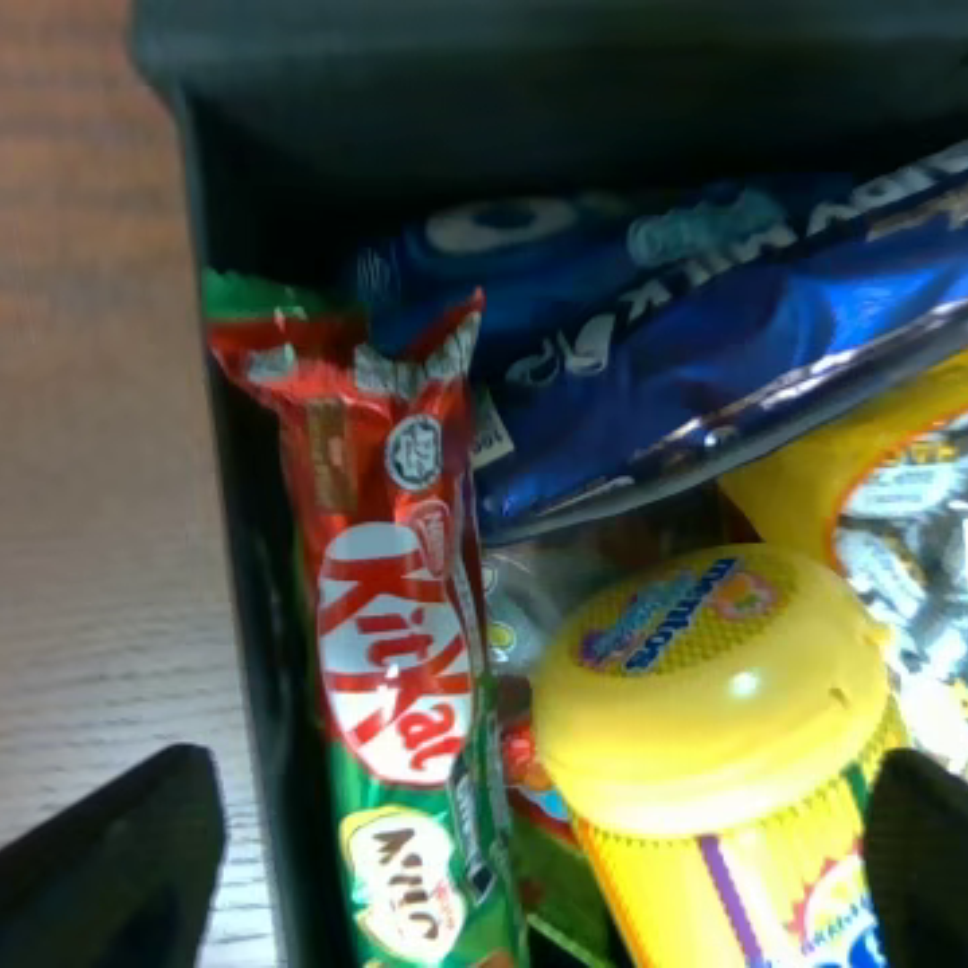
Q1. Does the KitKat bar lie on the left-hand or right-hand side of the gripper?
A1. Left.

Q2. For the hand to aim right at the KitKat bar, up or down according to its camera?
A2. Up.

